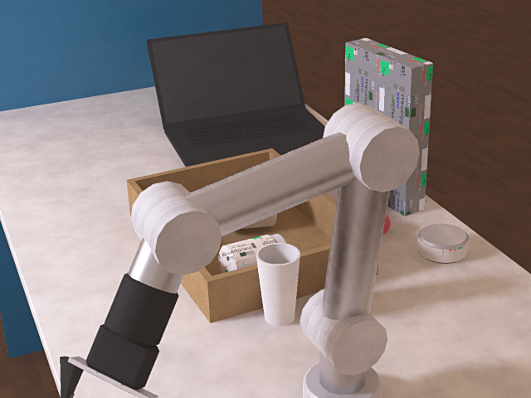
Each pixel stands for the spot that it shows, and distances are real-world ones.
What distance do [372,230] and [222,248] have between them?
16.69 inches

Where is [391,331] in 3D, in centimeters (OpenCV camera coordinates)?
(18.8, 19.8, 135.2)

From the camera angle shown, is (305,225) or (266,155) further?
(266,155)

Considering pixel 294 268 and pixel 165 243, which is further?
pixel 294 268

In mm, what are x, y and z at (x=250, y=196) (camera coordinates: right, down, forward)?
(-16, -3, 1021)

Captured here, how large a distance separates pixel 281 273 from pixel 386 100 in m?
0.463

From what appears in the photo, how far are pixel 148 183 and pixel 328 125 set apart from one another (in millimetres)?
682

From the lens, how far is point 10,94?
220.9 centimetres

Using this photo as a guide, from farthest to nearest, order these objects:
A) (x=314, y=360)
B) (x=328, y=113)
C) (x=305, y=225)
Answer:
1. (x=328, y=113)
2. (x=305, y=225)
3. (x=314, y=360)

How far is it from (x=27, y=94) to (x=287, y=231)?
3.024ft

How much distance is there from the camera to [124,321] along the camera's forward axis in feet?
3.329

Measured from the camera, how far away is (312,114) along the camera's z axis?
2.109 m

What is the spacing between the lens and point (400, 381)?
4.092 ft

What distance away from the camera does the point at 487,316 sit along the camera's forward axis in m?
1.380

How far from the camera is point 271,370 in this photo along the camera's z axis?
127.6 centimetres

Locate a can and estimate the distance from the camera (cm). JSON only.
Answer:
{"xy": [443, 243], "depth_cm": 151.2}

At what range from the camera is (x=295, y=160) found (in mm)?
1031

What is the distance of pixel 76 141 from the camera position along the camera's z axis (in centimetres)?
203.7
